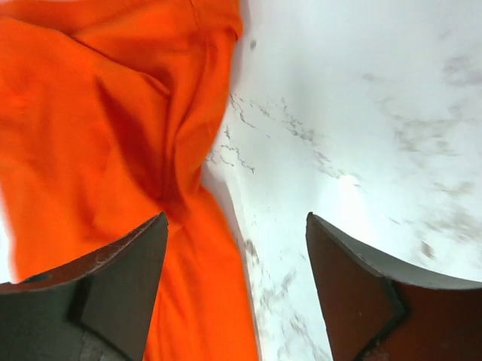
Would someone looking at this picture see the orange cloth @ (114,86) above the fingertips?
yes

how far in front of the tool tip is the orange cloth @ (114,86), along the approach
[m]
about 0.098 m

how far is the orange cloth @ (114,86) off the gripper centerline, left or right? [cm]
left: 8.2 cm

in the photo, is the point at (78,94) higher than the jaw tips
yes

